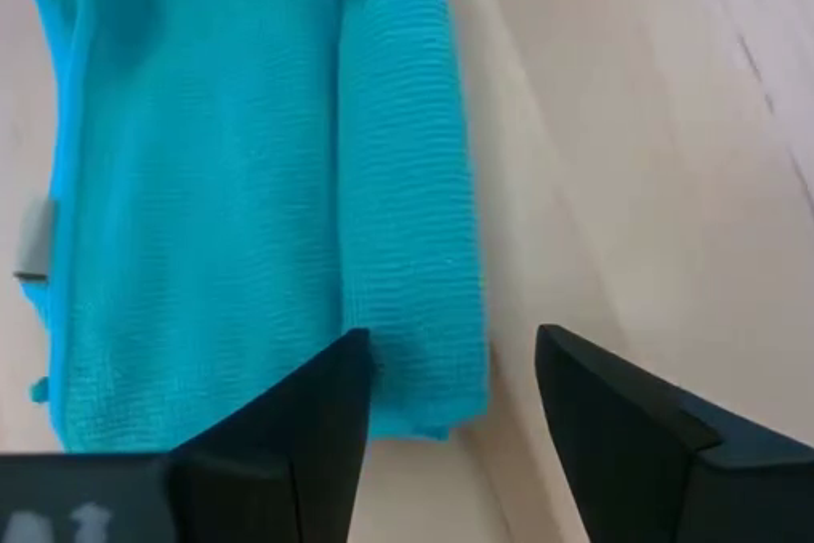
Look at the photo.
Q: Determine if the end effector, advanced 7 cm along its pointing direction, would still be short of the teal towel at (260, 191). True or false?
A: false
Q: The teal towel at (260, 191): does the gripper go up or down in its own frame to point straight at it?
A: up
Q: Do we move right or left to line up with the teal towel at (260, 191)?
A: left
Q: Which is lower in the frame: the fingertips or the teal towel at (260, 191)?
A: the fingertips
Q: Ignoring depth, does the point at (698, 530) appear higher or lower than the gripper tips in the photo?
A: lower
